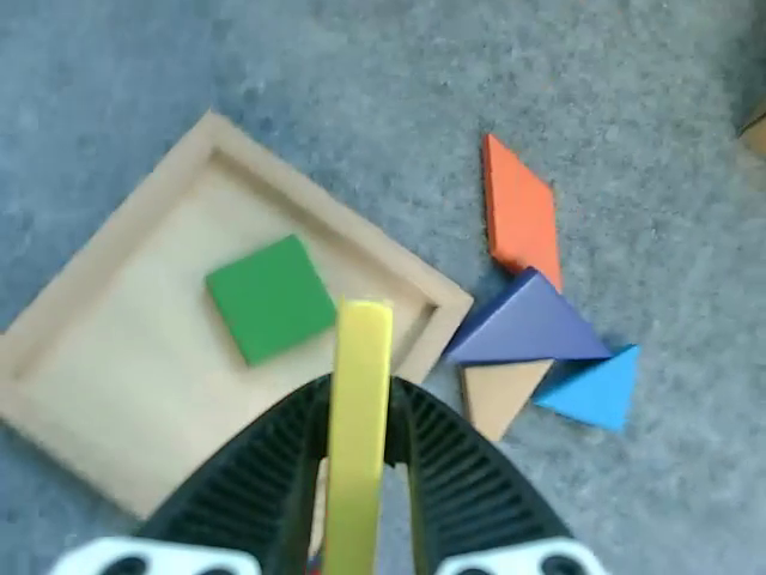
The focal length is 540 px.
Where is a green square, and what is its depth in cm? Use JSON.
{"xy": [272, 298], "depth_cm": 18.3}
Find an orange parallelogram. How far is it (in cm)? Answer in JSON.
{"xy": [521, 210], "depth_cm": 20.8}
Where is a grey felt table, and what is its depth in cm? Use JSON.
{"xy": [599, 72], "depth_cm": 24.1}
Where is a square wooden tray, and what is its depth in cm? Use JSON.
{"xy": [121, 229], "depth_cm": 18.4}
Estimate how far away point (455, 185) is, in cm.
21.7
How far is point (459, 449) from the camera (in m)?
0.097
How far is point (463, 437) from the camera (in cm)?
10.1
